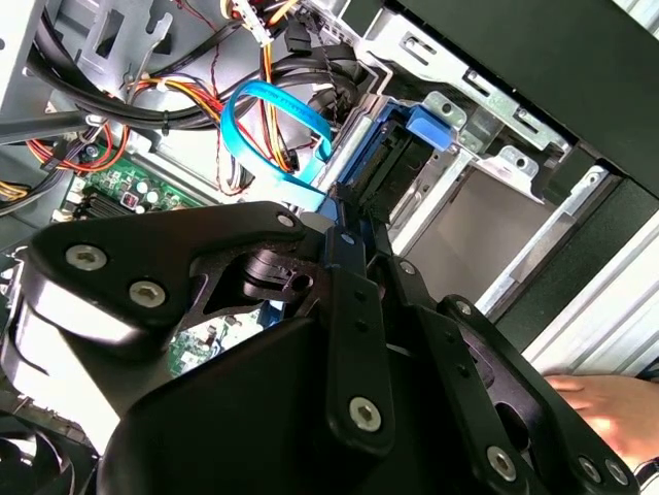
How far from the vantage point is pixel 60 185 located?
1.005 feet

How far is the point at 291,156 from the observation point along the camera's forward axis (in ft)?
0.95

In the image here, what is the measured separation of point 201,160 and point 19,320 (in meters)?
0.26

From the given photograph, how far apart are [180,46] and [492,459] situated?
1.013 feet

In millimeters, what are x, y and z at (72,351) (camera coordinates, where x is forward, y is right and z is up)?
(66, -42, -17)

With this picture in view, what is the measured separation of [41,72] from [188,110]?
0.257 feet

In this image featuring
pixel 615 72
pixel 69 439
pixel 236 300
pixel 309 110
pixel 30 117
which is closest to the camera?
pixel 236 300

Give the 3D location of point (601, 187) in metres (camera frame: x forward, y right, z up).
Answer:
(0.148, 0.101, 0.021)

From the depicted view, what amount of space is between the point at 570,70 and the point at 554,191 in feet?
0.14

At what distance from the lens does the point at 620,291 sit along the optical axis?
0.35 meters

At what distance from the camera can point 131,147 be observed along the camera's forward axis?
30.3cm

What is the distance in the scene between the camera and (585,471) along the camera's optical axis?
0.252ft

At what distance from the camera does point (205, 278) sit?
0.09m

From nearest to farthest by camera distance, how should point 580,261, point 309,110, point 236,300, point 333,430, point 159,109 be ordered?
point 333,430 < point 236,300 < point 580,261 < point 309,110 < point 159,109

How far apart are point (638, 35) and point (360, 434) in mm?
148

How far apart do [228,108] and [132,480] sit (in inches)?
5.19

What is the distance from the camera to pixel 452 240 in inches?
10.56

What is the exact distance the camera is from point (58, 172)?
293mm

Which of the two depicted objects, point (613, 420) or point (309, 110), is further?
point (613, 420)

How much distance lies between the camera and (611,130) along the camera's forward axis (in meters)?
0.14

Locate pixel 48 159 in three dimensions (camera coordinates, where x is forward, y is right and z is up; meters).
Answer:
(0.257, -0.178, 0.055)

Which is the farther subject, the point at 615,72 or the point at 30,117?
the point at 30,117

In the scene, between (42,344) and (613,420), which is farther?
(613,420)
